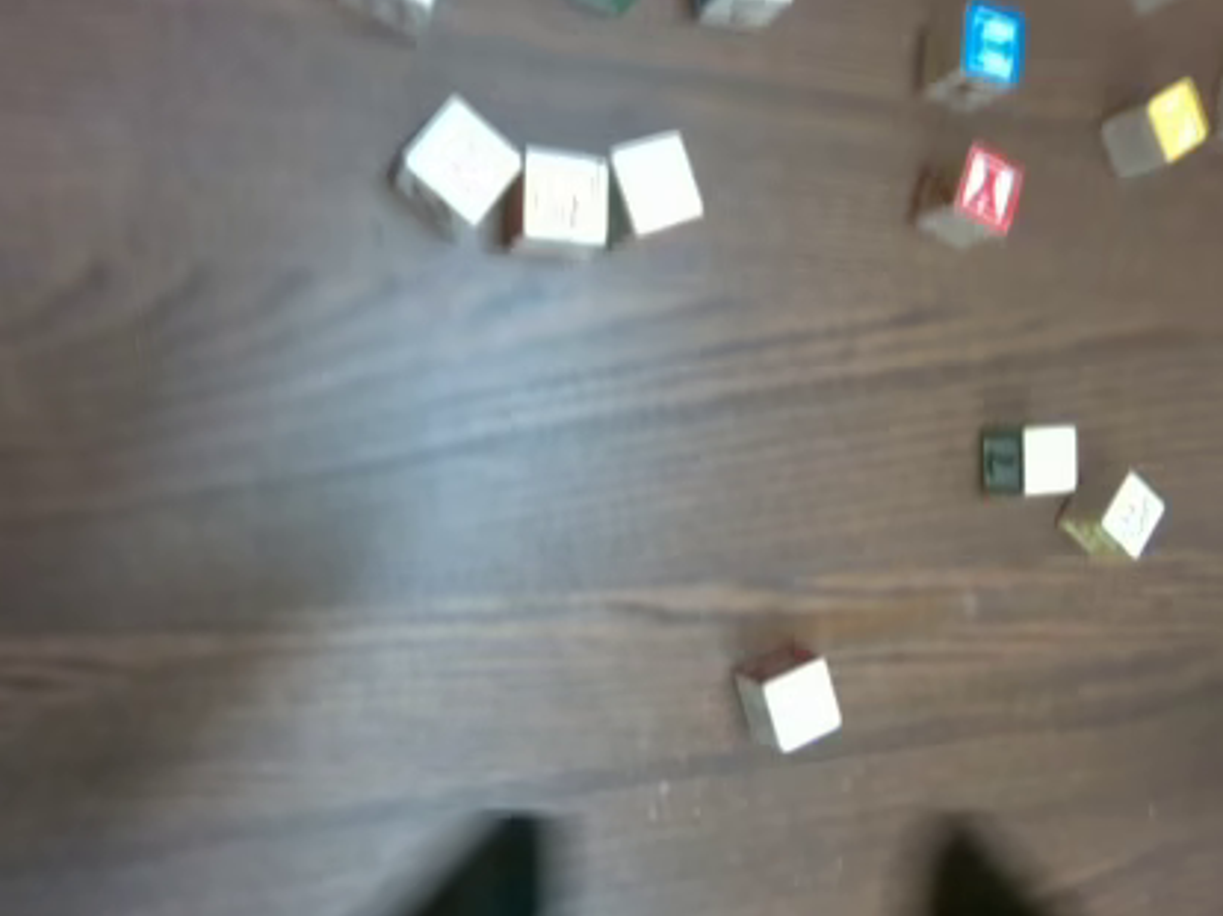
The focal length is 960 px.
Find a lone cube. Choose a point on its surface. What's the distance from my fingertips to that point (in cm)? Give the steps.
Where the fingertips would meet: pixel (694, 861), depth ≈ 9.5 cm
Lone cube: pixel (793, 701), depth ≈ 39.1 cm
Forward = object depth − fingertip depth = 39.1 − 9.5 = 29.6 cm
Right of the fingertips ≈ 3.7 cm
Down from the fingertips ≈ 4.0 cm
Total distance = √(forward² + right² + down²) = √(29.6² + 3.7² + 4.0²) = 30.1 cm
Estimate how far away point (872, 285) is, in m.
0.432
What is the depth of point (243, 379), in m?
0.331
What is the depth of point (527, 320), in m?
0.370
